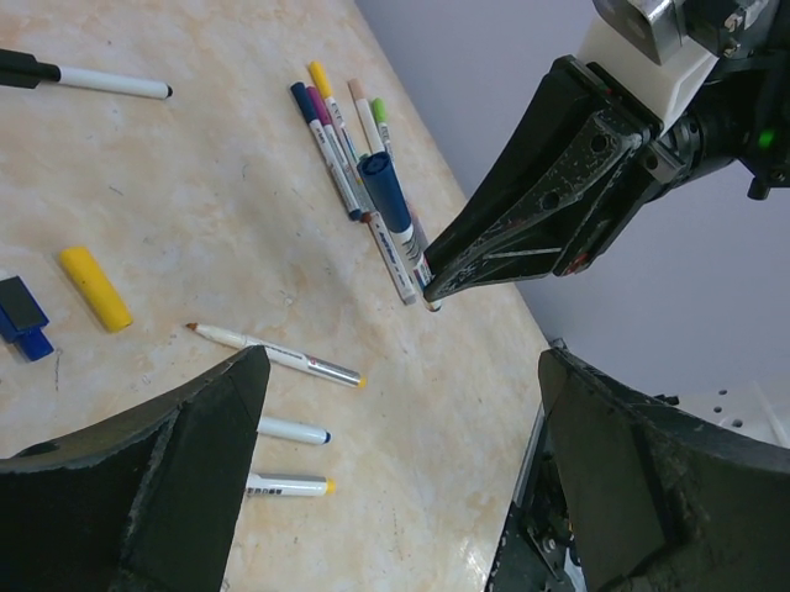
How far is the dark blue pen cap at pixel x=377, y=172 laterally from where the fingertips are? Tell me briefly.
For the dark blue pen cap at pixel x=377, y=172: 0.010 m left.
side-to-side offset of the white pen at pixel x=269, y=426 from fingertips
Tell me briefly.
Just about 0.074 m left.
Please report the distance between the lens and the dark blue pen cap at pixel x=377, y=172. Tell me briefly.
Approximately 0.166 m.
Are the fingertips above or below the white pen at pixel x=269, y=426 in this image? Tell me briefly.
The fingertips appear above the white pen at pixel x=269, y=426 in the image.
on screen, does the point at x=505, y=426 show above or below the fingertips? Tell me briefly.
The point at x=505, y=426 appears below the fingertips in the image.
